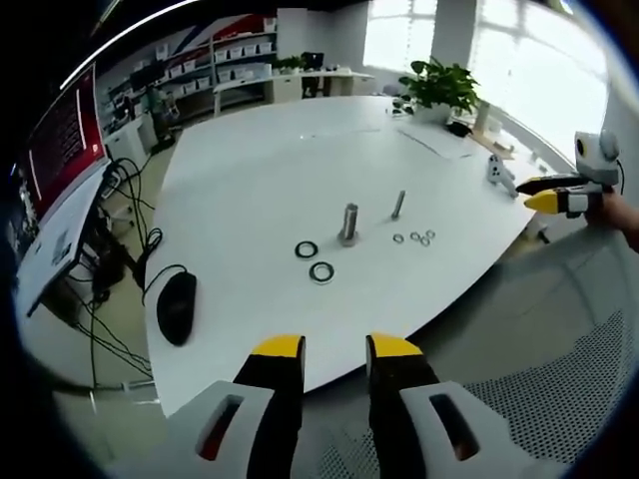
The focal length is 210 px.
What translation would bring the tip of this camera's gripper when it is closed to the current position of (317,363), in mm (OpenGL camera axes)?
(-16, -90, -93)

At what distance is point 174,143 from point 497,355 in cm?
442.2

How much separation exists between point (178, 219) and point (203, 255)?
0.462 feet

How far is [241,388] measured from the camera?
2.37 inches

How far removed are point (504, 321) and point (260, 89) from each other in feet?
17.315

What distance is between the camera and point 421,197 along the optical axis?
1.375 ft

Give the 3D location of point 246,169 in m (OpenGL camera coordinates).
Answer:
(-0.213, 0.183, -0.466)

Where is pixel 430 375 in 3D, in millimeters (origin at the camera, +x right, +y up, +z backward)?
(37, -50, -63)

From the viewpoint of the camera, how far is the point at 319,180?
438mm

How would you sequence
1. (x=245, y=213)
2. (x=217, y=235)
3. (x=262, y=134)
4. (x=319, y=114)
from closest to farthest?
(x=217, y=235)
(x=245, y=213)
(x=262, y=134)
(x=319, y=114)

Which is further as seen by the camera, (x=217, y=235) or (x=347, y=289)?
(x=217, y=235)

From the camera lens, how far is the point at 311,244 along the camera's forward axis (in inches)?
12.87

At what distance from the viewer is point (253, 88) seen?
139.98 inches

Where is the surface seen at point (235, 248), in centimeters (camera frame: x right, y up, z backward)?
(-15.8, -0.9, -31.6)

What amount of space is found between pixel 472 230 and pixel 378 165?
0.891 ft

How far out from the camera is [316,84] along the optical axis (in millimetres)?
3143

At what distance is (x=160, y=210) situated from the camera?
0.373 metres

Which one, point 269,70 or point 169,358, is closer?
point 169,358

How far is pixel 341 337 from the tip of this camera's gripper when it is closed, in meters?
0.132

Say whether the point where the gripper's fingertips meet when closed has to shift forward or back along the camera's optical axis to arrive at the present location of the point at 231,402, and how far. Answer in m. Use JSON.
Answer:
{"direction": "back", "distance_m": 0.071}

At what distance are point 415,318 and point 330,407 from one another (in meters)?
0.157

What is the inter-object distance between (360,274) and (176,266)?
0.306 m

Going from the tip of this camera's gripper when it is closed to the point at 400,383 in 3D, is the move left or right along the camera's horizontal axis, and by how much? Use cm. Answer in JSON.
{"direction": "right", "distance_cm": 2.7}

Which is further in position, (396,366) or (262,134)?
(262,134)

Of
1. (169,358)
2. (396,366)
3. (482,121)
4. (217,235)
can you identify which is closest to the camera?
(396,366)

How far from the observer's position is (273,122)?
2.286ft

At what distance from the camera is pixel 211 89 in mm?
3121
